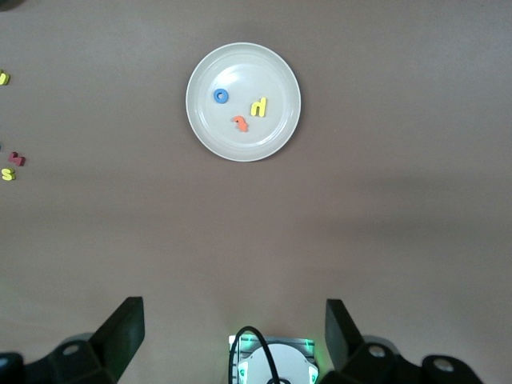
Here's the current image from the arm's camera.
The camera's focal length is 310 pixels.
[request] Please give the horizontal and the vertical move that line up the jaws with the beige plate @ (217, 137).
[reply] left 6.0 cm, up 11.5 cm
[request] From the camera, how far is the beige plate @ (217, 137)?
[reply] around 56.6 cm
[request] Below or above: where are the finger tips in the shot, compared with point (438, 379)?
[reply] above
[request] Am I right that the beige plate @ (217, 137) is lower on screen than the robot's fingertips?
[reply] no
